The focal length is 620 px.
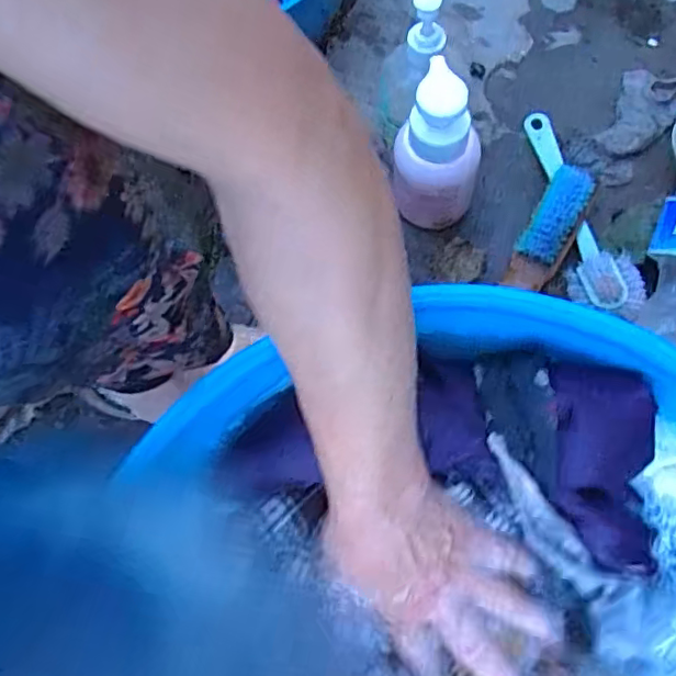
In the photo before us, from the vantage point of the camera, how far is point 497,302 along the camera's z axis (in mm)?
336

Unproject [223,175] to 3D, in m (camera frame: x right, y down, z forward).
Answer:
(-0.037, -0.055, 0.207)

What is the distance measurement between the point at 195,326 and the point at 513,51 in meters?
0.46

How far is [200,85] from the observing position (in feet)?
0.61

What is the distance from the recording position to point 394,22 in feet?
1.99

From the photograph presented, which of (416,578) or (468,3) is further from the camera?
(468,3)

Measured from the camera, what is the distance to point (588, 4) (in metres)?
0.60

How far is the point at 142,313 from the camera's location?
285 mm

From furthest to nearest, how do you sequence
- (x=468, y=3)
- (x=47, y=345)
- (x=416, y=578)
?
(x=468, y=3)
(x=416, y=578)
(x=47, y=345)

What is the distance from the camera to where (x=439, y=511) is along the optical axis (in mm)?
349

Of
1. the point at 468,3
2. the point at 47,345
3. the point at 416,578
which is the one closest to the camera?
the point at 47,345

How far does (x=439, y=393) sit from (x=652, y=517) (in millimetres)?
138

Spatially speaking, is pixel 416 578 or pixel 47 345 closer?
pixel 47 345

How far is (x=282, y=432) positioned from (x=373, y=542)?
0.09m

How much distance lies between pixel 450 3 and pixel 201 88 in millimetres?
522

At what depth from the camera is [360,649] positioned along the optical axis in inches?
13.79

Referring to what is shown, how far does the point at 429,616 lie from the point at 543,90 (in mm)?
470

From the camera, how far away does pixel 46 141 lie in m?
0.18

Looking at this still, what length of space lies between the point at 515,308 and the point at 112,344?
0.670ft

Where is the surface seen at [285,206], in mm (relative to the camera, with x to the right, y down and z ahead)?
(-17, -47, 216)

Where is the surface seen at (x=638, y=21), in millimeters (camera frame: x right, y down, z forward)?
(314, -331, 589)

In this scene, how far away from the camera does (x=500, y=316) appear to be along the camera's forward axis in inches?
13.64
